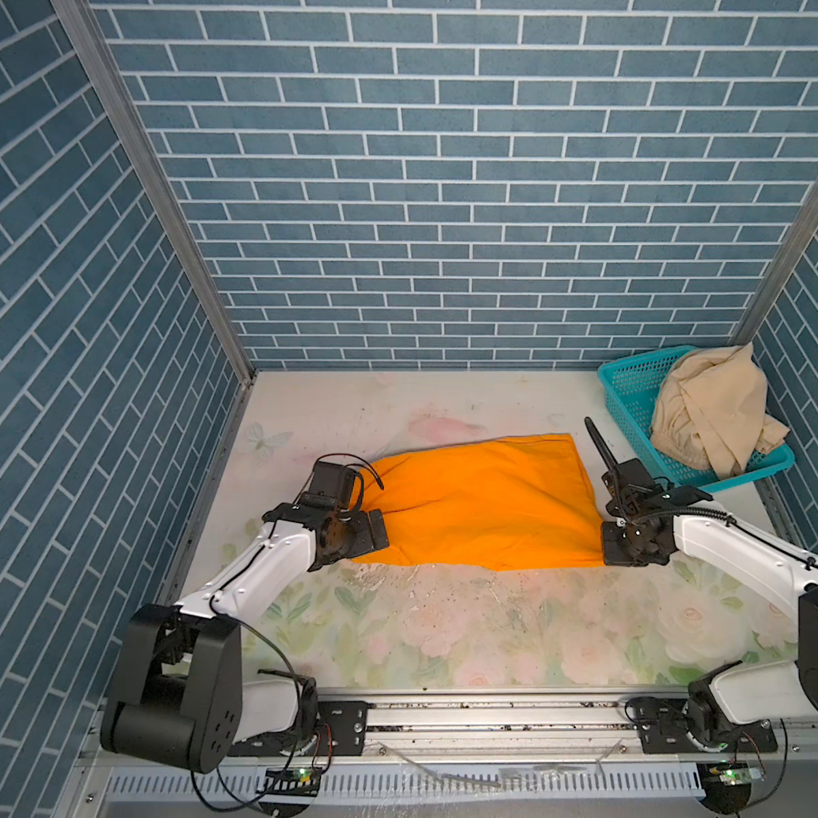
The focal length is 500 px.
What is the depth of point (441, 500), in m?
0.99
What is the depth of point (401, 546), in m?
0.91
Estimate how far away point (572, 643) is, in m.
0.84
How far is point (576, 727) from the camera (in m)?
0.77
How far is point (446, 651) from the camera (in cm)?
82.8
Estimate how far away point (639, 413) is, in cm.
116.9
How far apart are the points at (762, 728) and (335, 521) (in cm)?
70.2
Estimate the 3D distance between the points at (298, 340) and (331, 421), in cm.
23.1
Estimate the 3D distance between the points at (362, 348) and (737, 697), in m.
1.00
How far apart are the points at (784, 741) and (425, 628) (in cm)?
54.7
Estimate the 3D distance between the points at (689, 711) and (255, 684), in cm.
56.5
